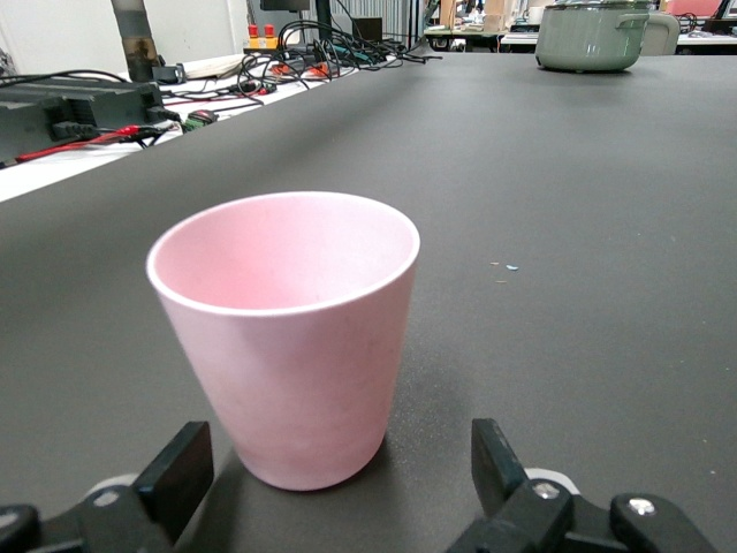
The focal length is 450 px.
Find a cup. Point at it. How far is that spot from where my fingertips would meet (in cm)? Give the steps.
Where the fingertips would meet: pixel (344, 450), depth ≈ 16.4 cm
Cup: pixel (282, 288), depth ≈ 16.7 cm
Ahead = object depth - fingertip depth = 16.7 - 16.4 = 0.3 cm
Right of the fingertips ≈ -2.3 cm
Down from the fingertips ≈ -6.0 cm
Distance = √(ahead² + right² + down²) = √(0.3² + (-2.3)² + (-6.0)²) = 6.4 cm
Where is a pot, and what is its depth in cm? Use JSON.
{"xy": [584, 35], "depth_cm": 102.2}
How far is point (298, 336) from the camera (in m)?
0.10
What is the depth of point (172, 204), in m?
0.37
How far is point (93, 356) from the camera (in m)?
0.21
